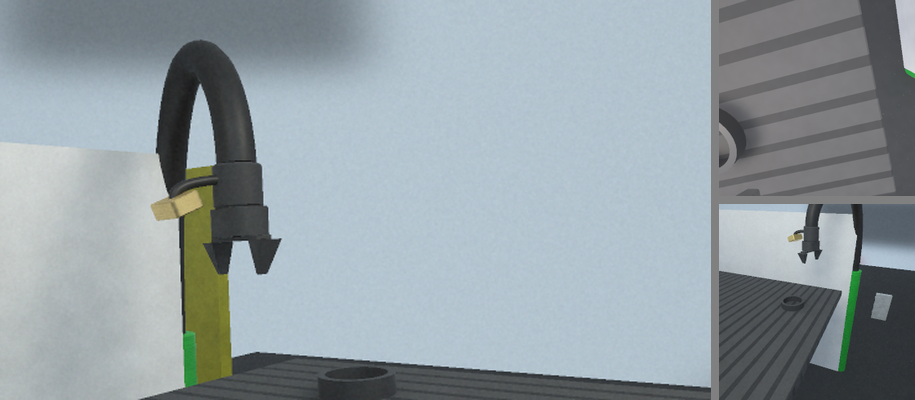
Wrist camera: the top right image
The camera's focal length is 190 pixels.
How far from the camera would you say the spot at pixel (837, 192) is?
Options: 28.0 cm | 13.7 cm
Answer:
28.0 cm
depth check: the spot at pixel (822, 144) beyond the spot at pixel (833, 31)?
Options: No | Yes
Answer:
Yes
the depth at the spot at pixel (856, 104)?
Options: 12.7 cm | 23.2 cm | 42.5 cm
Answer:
23.2 cm
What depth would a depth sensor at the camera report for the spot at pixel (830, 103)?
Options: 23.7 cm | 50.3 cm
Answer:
23.7 cm
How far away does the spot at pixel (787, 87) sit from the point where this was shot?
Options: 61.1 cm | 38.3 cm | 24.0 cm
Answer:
24.0 cm
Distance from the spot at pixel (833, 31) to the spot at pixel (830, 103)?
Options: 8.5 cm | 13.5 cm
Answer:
8.5 cm
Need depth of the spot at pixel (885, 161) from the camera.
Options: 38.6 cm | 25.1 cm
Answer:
25.1 cm
